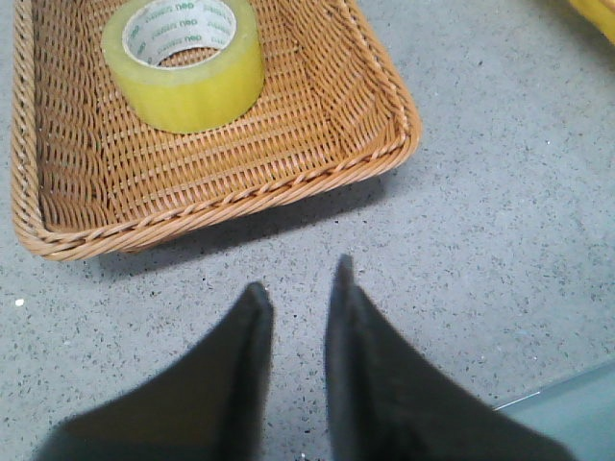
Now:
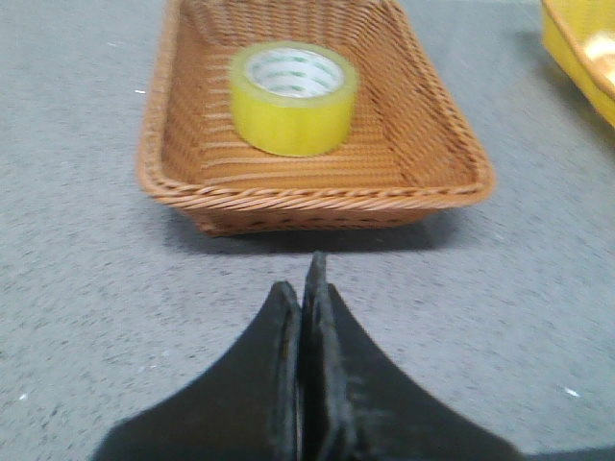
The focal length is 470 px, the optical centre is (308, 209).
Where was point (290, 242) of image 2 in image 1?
[219, 237]
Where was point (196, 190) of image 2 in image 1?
[87, 236]
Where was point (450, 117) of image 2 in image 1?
[366, 49]
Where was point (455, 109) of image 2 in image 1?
[371, 37]
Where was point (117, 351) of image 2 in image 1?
[63, 412]
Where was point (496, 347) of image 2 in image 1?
[446, 303]
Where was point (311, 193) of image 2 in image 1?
[219, 202]
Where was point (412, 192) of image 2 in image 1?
[331, 169]
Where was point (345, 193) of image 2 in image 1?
[256, 192]
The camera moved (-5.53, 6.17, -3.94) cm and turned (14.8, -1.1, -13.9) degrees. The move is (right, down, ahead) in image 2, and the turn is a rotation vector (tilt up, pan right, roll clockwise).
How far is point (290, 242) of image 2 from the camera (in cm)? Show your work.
In image 1: (219, 237)
Lens distortion: small
Without the rotation = (219, 237) rotated by (-14.8, 1.1, 13.9) degrees = (205, 339)
Disparity in y = 339 - 242 = 97 px
Pixels from centre = 339 - 209 = 130 px
Depth = (focal length × move down - pixels from centre × move ahead) / disparity = (470 × 6.17 - 130 × (-3.94)) / 97 = (2899.9 - (-512.2)) / 97 = 3412.1 / 97 = 35.2 cm
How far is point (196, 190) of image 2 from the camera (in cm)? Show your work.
In image 1: (87, 236)
Lens distortion: small
Without the rotation = (87, 236) rotated by (-14.8, 1.1, 13.9) degrees = (76, 305)
Disparity in x = 76 - 196 = -120 px
Pixels from centre = 76 - 308 = -232 px
Depth = (focal length × move right - pixels from centre × move ahead) / disparity = (470 × (-5.53) - (-232) × (-3.94)) / (-120) = (-2599.1 - 914.08) / (-120) = -3513.18 / (-120) = 29.3 cm
